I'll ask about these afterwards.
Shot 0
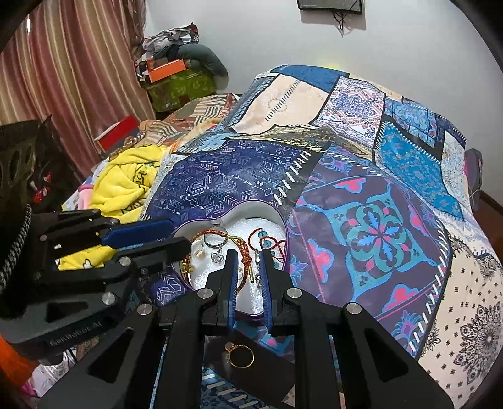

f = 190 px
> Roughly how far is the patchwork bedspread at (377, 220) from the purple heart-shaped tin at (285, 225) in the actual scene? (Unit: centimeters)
9.7 centimetres
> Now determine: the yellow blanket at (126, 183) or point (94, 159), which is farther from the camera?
Point (94, 159)
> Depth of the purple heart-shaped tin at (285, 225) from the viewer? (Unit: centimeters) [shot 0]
15.3 centimetres
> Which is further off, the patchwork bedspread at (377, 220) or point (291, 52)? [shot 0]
Point (291, 52)
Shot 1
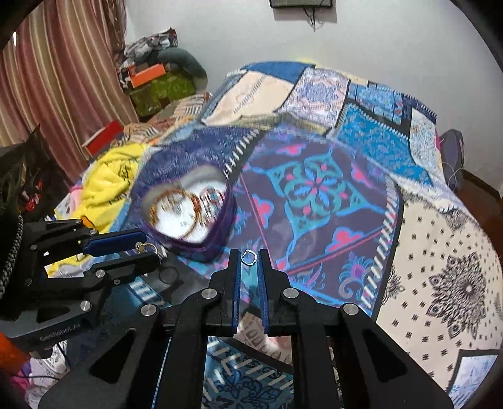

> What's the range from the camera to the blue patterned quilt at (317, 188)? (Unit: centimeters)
19.5 centimetres
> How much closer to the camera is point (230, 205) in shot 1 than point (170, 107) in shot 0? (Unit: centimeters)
117.3 centimetres
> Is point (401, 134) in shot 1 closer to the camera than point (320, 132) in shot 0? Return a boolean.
False
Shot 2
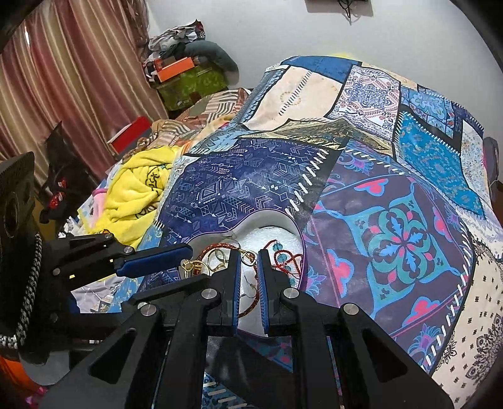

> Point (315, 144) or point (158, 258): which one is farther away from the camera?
Point (315, 144)
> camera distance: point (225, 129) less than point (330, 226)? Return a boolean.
False
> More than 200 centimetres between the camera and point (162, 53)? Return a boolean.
False
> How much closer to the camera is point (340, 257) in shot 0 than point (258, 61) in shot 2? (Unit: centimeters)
101.9 centimetres
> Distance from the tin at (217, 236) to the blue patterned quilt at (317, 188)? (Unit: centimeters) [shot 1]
11.4 centimetres
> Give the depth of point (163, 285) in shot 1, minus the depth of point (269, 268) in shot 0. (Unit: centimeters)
6.3 centimetres
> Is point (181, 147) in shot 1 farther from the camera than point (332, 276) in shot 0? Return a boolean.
True
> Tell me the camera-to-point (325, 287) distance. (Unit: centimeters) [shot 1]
15.3 centimetres
